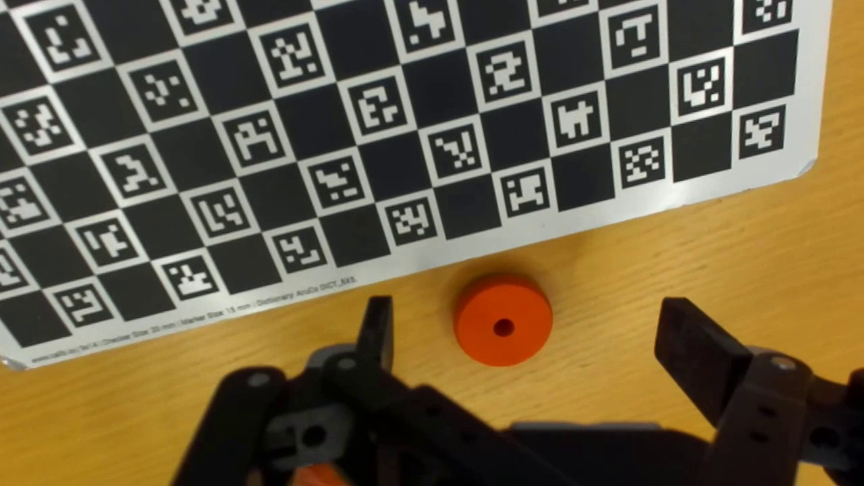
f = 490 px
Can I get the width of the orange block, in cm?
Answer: 3.7 cm.
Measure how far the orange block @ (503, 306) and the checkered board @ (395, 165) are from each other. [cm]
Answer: 6.5 cm.
